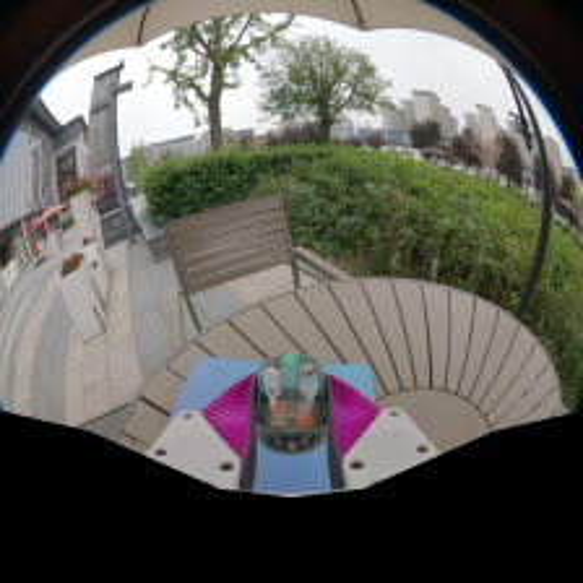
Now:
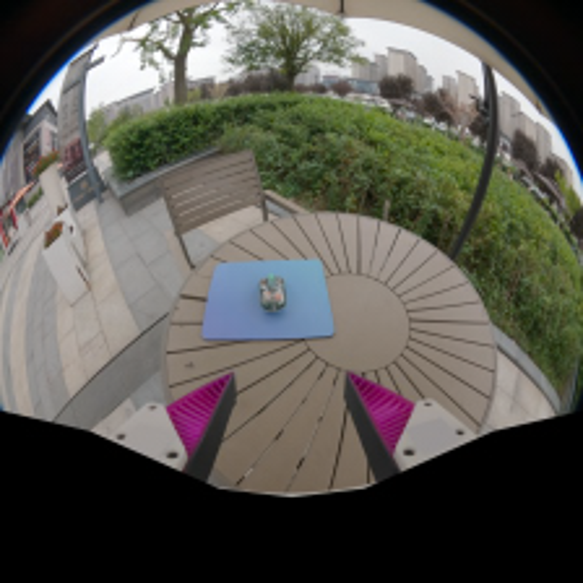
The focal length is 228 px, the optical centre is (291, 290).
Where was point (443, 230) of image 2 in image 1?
[496, 286]
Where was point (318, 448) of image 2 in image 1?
out of view
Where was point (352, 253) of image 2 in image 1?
[419, 348]
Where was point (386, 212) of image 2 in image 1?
[434, 271]
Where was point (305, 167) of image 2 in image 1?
[345, 223]
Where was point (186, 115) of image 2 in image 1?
[219, 162]
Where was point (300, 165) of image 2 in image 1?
[339, 220]
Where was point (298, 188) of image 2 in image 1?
[337, 247]
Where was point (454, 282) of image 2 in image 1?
[538, 369]
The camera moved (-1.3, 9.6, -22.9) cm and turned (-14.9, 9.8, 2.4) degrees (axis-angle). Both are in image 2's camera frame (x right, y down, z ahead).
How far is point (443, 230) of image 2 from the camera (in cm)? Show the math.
In image 1: (496, 286)
Lens distortion: too large to triangulate
Depth ≈ 139.3 cm
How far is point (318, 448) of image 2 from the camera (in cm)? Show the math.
In image 1: out of view, so can't triangulate
Depth ≈ 29.4 cm
